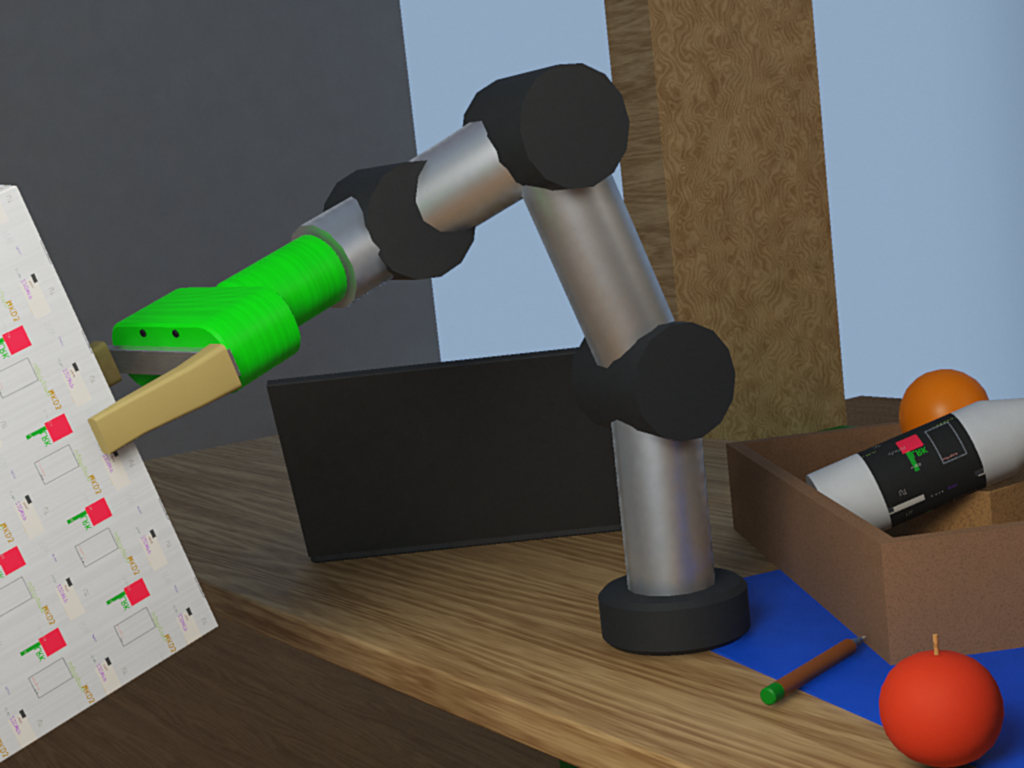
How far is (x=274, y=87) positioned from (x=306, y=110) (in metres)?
0.192

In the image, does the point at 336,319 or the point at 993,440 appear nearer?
the point at 993,440

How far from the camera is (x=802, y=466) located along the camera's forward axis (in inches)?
52.17

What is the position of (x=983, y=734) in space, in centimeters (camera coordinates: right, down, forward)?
(22.9, 17.0, 75.9)

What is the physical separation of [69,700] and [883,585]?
0.473 meters

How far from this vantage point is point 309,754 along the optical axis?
10.739ft

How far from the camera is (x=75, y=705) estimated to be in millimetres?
841

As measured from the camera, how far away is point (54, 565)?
32.47 inches

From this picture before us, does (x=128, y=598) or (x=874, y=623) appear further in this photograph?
(x=874, y=623)

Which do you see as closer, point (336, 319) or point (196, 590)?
point (196, 590)

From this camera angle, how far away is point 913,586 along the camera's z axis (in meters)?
0.938

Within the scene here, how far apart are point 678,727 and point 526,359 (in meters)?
0.444

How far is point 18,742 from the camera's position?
0.825m

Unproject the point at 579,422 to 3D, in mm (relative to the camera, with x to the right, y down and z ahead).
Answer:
(56, 32, 1307)

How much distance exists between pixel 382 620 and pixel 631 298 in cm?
34.5

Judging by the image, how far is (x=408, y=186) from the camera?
3.244 ft

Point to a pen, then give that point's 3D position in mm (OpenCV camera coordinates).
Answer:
(809, 670), at (176, 169, 923)

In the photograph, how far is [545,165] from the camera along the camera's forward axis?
0.939 metres
